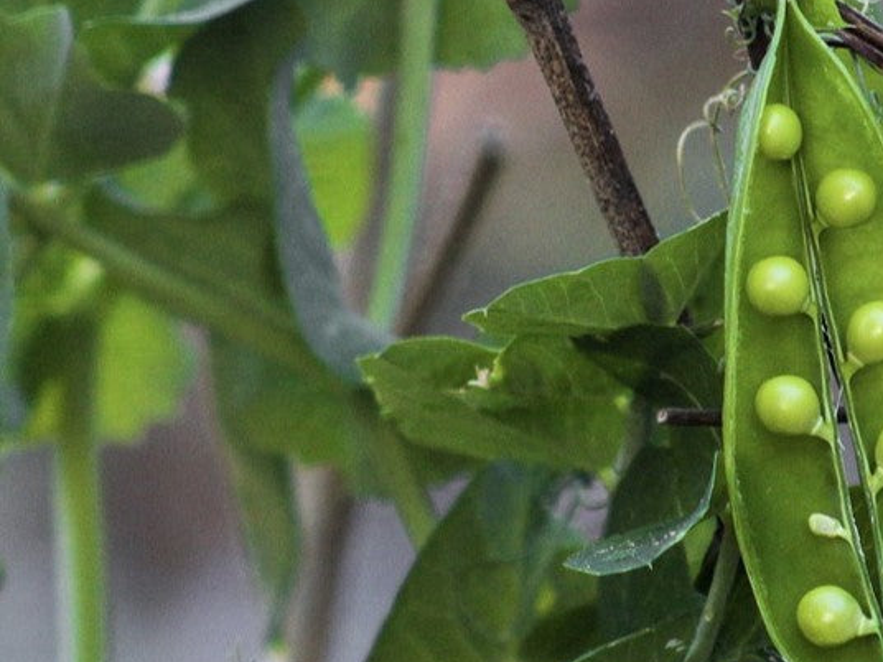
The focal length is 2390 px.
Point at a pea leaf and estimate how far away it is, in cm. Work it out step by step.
Location: (312, 251)
Edge pixels: (279, 69), (351, 382)
Apparent size = √((351 - 279)² + (382 - 69)²) = 321 px
Real size ≈ 4.2 cm
Distance = focal length × real size / apparent size = 2390 × 4.2 / 321 = 31.3 cm
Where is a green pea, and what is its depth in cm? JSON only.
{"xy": [829, 481], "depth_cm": 24.0}
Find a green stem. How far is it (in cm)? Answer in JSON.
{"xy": [79, 592], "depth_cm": 36.1}
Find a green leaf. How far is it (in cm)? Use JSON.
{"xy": [471, 616], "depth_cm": 28.4}
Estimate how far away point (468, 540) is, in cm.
28.6
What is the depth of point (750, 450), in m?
0.238
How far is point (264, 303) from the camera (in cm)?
33.1
